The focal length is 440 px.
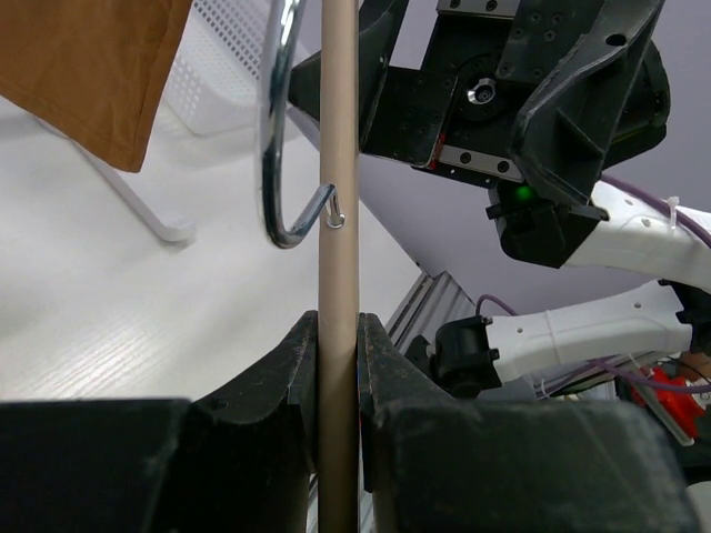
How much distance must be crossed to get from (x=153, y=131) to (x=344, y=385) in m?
0.535

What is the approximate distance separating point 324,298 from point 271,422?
5.5 centimetres

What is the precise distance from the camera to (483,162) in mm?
227

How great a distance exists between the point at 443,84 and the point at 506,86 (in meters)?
0.031

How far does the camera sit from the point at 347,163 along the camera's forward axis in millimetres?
120

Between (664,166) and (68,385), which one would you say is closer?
(68,385)

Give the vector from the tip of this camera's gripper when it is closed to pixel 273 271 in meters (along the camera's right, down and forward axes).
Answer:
(-0.101, -0.018, 0.397)

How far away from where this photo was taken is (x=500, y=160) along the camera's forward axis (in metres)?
0.224

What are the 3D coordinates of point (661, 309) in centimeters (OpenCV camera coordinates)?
(30.3, 3.7, 43.0)

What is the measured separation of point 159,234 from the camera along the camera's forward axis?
46.0 centimetres

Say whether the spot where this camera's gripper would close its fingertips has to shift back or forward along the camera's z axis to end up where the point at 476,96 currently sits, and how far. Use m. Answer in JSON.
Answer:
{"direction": "forward", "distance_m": 0.080}

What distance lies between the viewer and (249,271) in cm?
52.0

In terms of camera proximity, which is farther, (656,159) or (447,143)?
(656,159)

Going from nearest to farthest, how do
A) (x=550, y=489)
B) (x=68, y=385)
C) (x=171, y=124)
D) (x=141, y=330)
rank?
(x=550, y=489)
(x=68, y=385)
(x=141, y=330)
(x=171, y=124)

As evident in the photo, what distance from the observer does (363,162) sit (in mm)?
798

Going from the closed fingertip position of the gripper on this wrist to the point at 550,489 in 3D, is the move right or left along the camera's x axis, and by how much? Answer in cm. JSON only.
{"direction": "right", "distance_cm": 1.9}

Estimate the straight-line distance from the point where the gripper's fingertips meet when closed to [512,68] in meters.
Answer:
0.158

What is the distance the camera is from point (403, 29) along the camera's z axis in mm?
674

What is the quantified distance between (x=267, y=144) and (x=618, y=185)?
375 mm

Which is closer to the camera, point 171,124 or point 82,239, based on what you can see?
point 82,239

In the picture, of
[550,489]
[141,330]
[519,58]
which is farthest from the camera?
[141,330]

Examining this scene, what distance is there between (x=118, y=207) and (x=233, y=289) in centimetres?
14.6

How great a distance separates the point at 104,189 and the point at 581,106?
45.1cm

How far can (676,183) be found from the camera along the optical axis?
621 millimetres

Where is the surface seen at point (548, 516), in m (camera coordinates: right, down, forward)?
(0.013, 0.016, 0.029)

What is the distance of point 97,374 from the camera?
0.357 m

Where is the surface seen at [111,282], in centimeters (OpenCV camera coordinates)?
(-23.2, 0.9, 40.5)
